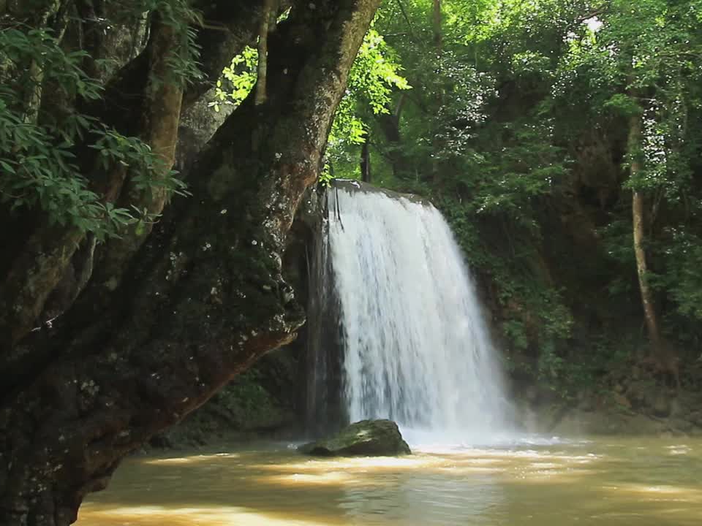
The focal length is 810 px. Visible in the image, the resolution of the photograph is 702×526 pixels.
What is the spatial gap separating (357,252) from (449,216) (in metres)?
3.71

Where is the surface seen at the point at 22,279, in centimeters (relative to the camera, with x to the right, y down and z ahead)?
(-168, 8, 418)

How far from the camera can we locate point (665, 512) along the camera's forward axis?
6.53 metres

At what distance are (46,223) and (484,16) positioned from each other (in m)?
20.0

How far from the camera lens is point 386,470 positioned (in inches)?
381

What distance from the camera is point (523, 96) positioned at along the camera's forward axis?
70.0 feet

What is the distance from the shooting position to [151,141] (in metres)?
4.73

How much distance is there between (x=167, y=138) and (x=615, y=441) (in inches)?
487

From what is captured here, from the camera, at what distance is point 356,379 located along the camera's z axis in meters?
15.3

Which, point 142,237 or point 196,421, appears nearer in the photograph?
point 142,237

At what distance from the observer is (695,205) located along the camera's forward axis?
17.8 metres

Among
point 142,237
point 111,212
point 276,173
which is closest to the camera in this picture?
point 111,212

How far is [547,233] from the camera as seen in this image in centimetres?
1987

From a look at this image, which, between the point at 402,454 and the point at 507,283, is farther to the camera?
the point at 507,283

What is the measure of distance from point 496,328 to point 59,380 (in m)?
15.5

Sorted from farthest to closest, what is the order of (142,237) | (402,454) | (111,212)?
(402,454) > (142,237) > (111,212)

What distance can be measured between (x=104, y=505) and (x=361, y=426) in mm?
5440

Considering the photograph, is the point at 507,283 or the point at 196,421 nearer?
the point at 196,421

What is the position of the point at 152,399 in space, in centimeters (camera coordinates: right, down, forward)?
(-86, 60, 354)

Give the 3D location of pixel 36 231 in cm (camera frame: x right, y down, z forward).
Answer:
(-163, -16, 423)

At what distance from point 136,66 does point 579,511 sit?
15.8 feet

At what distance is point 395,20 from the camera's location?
23.7 metres

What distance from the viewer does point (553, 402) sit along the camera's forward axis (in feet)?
59.0
